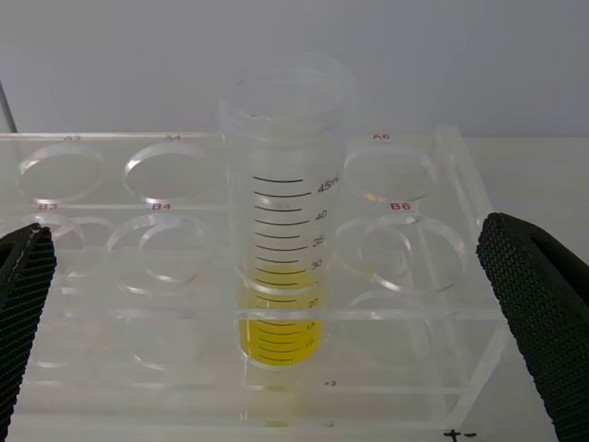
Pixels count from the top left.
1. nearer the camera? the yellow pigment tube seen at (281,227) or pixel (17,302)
Pixel (17,302)
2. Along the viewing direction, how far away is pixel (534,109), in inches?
12.9 in
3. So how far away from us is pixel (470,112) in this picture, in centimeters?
32.5 cm
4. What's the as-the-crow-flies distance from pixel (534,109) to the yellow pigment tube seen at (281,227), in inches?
9.4 in
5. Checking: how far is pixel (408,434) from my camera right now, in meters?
0.199 m
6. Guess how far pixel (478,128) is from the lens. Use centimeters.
33.4 cm
